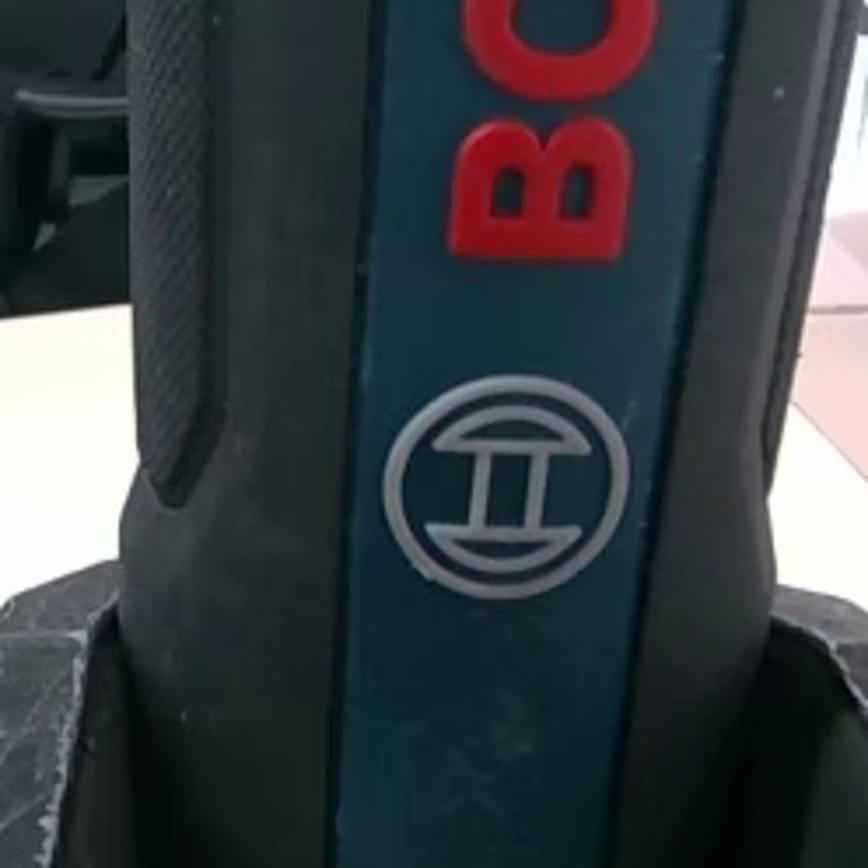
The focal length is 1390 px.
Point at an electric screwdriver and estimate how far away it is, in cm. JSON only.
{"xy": [491, 19], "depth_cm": 5.9}
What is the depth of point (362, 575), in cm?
6.7
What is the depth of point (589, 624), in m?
0.07
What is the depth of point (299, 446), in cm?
6.5
